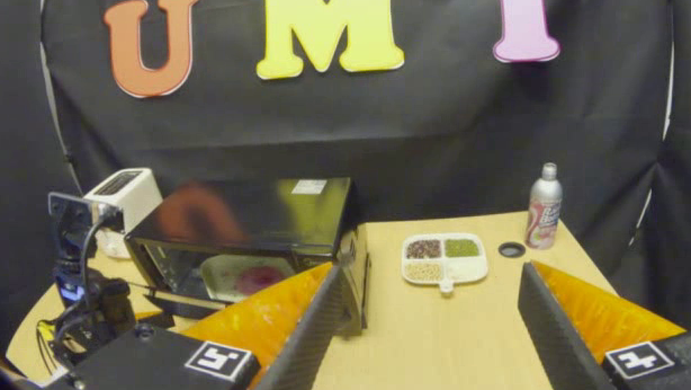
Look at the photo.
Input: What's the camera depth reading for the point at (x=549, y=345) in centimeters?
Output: 9.7 cm
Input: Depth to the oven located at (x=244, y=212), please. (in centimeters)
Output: 55.2 cm
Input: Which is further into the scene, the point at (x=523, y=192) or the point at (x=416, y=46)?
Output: The point at (x=523, y=192)
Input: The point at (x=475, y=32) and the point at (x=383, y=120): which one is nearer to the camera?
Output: The point at (x=475, y=32)
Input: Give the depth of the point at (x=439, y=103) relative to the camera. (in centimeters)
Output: 74.7 cm
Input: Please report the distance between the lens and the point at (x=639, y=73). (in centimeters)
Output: 59.5 cm
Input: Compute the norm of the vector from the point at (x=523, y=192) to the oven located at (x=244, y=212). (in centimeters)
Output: 65.9 cm
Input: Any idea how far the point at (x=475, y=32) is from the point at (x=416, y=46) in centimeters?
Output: 13.5 cm
